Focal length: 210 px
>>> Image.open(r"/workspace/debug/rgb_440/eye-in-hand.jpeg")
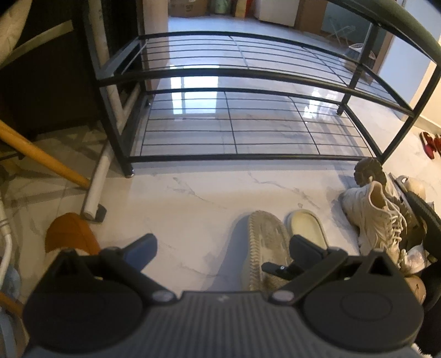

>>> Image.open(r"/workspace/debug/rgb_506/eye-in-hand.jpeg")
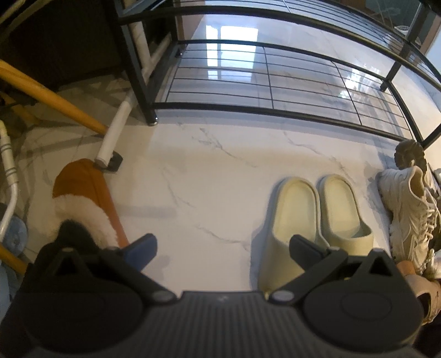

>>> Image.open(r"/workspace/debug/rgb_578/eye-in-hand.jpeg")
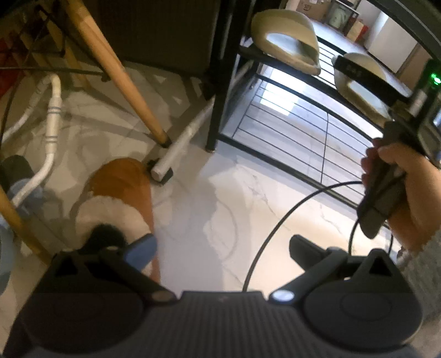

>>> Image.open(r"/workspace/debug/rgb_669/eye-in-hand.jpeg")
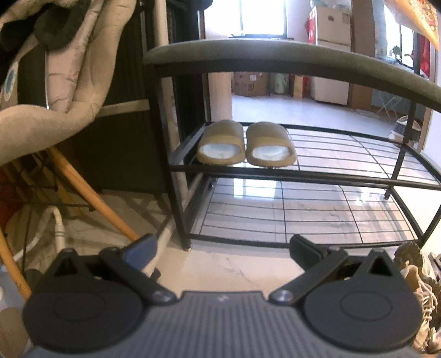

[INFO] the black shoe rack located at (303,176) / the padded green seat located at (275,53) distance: 227 mm
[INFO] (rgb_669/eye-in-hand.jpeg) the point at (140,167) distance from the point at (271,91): 2586 mm
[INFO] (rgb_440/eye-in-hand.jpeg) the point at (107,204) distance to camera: 426 mm
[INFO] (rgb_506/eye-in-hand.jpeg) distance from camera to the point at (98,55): 401 mm
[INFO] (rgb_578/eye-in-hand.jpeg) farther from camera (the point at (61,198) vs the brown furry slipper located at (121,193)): the point at (61,198)
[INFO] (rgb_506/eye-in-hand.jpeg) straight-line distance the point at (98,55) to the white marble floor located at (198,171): 453 mm
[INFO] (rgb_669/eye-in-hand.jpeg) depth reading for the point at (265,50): 243 mm
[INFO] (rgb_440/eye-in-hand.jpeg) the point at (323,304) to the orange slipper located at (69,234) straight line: 416 mm
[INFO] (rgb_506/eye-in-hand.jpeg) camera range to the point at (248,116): 446 mm
